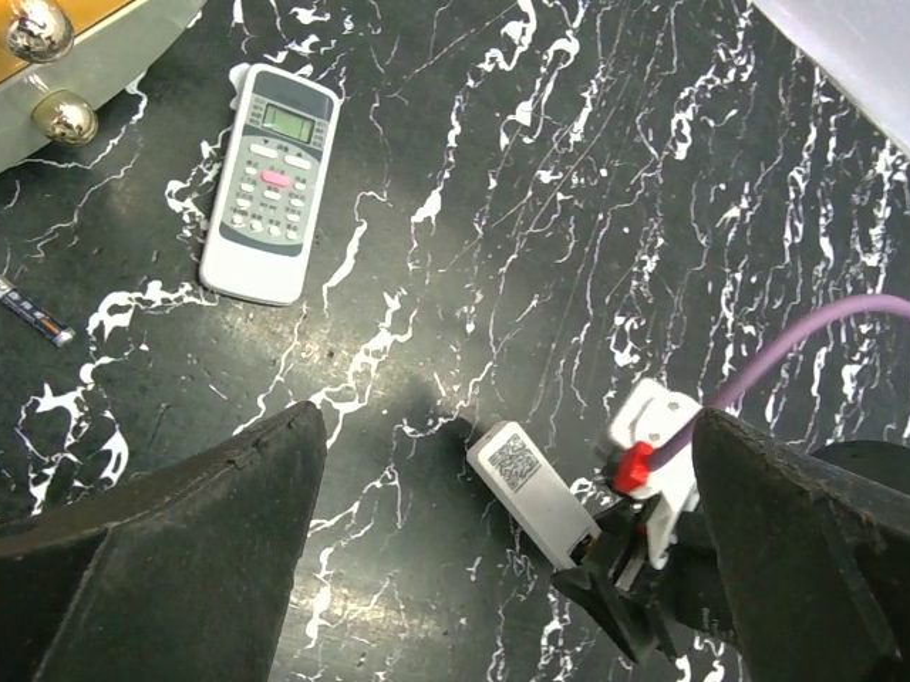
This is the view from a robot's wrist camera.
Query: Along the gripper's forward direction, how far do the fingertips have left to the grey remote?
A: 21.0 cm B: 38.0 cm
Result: A
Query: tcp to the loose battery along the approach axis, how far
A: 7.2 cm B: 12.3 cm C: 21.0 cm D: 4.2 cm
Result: B
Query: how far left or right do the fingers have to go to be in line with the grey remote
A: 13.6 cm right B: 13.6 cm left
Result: B
